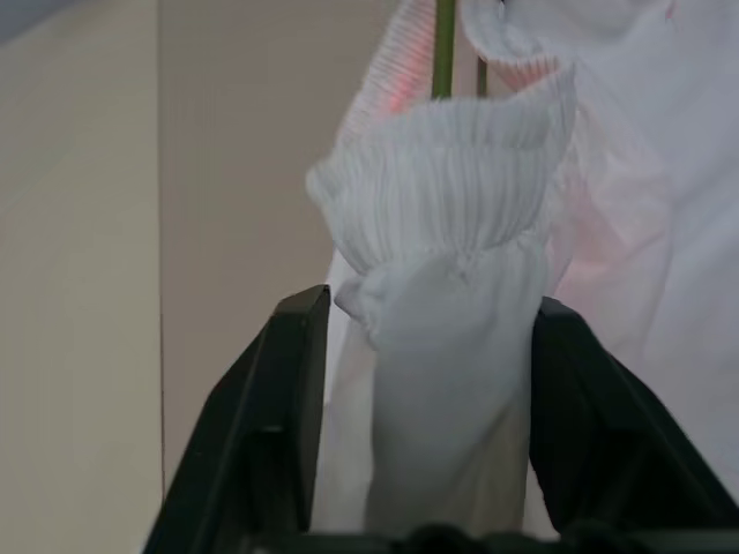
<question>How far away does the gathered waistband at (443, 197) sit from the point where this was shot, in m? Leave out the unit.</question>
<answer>0.071</answer>
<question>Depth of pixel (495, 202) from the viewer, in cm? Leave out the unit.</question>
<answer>7.3</answer>
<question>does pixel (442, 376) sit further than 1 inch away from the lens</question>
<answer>yep</answer>
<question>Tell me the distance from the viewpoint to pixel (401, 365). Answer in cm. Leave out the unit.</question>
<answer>6.8</answer>
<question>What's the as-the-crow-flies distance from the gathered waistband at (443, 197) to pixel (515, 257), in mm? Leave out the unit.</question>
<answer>15</answer>
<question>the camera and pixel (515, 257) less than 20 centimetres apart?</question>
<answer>yep</answer>
